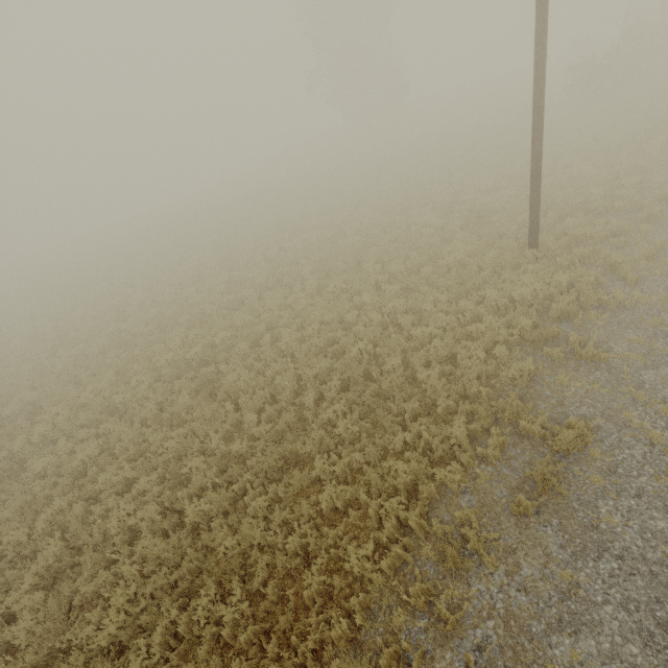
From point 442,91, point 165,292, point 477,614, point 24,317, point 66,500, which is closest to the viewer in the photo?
point 477,614

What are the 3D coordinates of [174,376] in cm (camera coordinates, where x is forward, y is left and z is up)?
(1120, 534, -142)

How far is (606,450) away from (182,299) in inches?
642

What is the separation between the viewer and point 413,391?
25.9 feet

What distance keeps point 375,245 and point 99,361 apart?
482 inches

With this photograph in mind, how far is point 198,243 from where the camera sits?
77.7ft

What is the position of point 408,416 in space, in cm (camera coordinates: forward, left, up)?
(721, -161, -179)

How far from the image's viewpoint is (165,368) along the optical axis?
11.7 m

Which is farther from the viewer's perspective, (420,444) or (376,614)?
(420,444)

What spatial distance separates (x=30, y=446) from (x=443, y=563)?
11.8 metres

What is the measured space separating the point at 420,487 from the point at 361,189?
62.6 ft

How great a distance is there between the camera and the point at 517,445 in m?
6.04

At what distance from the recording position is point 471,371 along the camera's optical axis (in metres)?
7.28

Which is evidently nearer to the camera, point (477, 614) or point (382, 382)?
point (477, 614)

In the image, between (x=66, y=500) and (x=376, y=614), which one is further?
(x=66, y=500)

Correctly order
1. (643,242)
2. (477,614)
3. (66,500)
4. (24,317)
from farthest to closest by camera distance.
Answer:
(24,317) > (643,242) > (66,500) > (477,614)

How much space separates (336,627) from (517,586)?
2.54 metres

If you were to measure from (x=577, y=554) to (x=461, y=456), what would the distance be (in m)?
1.93

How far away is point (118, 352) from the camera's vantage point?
13.7 meters

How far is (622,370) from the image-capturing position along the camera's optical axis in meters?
6.58

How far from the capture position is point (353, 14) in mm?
33719
